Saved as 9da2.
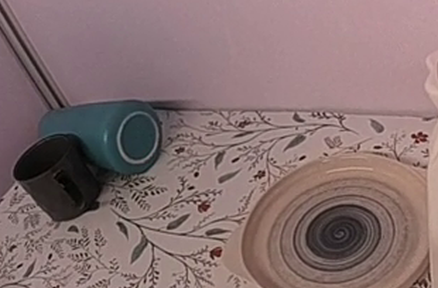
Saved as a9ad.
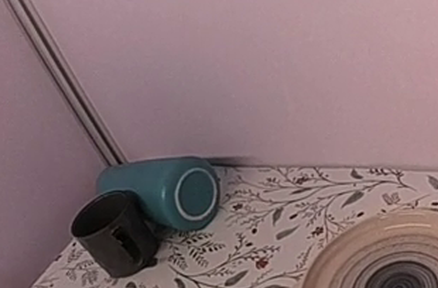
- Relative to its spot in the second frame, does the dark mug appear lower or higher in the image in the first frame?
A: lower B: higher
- B
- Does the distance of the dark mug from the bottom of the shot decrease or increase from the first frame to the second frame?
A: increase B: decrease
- B
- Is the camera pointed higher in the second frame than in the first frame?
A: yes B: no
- A
